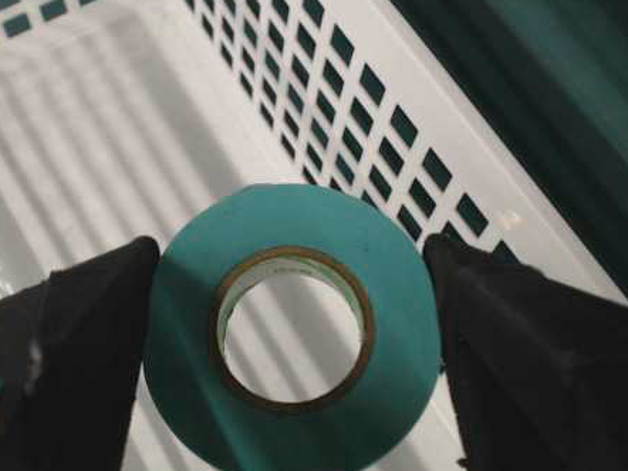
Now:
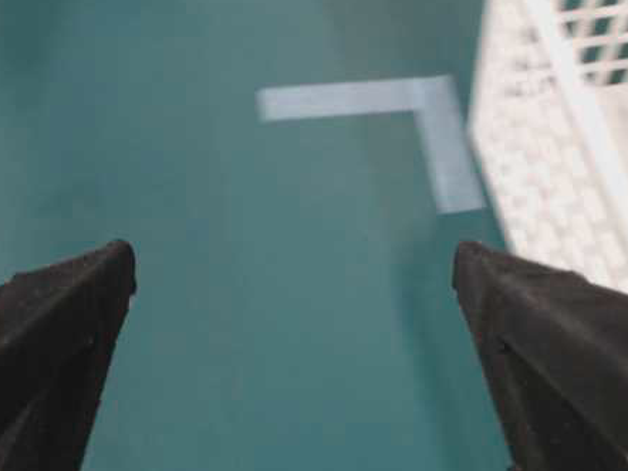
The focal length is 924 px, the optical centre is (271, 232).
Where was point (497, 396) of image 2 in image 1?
on the gripper
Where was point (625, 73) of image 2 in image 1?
[62, 2]
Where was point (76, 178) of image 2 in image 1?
out of view
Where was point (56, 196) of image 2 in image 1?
out of view
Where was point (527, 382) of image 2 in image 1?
on the gripper
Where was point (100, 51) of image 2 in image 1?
out of view
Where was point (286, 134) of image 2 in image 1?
out of view
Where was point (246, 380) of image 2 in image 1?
out of view
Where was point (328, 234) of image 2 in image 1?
out of view
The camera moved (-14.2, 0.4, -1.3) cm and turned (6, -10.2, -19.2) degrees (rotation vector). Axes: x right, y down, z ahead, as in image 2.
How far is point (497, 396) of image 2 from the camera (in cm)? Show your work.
Match in image 1: it moves with the camera, so can't triangulate
Depth ≈ 13.7 cm
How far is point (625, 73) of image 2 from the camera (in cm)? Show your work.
Match in image 1: (62, 2)
Lens distortion: small
Without the rotation = (62, 2) rotated by (-6, 10.2, 19.2) degrees = (297, 77)
Shift in x = 297 − 625 = -328 px
Pixels from centre = 297 − 271 = 26 px
Depth = (focal length × move right − pixels from centre × move ahead) / shift = (924 × (-14.2) − 26 × (-1.3)) / (-328) = (-13120.8 − (-33.8)) / (-328) = -13087 / (-328) = 39.9 cm
